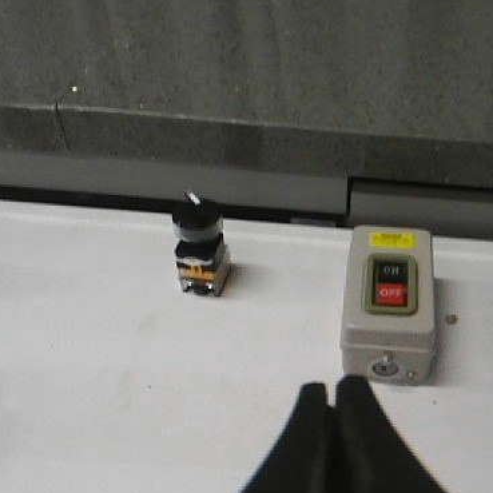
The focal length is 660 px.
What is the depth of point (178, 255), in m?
0.456
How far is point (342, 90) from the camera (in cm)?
52.6
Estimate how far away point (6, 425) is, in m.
0.397
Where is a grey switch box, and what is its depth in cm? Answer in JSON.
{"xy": [388, 340], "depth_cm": 39.8}
